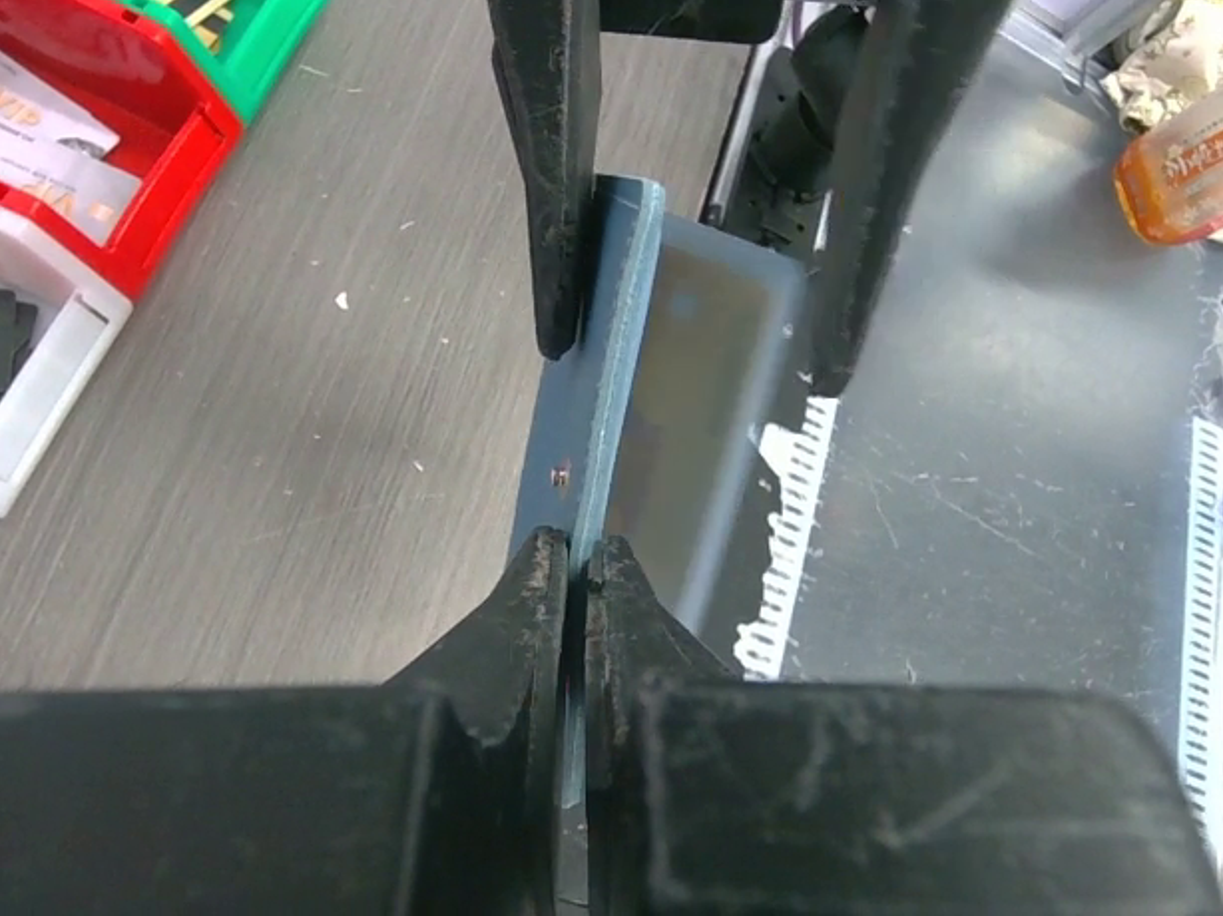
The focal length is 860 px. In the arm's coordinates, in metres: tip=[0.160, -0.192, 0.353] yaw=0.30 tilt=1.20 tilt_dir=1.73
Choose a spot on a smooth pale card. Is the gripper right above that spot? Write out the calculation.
Smooth pale card: pixel (708, 399)
Where the gripper would land: (570, 546)
Error right in the image ≈ 0.029 m
Error up in the image ≈ 0.031 m
Image right, in the arm's axes = (cos(yaw), sin(yaw)) = (cos(0.30), sin(0.30)) = (0.955, 0.296)
Image up, in the arm's axes = (-sin(yaw), cos(yaw)) = (-0.296, 0.955)
Move = error right × image right + error up × image up = 0.029 × (0.955, 0.296) + 0.031 × (-0.296, 0.955) = (0.019, 0.038) m
Goal = tip + move = (0.160, -0.192) + (0.019, 0.038) = (0.179, -0.154) m
Distance to move = √(0.019² + 0.038²) = 0.042 m
Lined up (within 0.02 m)? 0.042 ≥ 0.02, so no
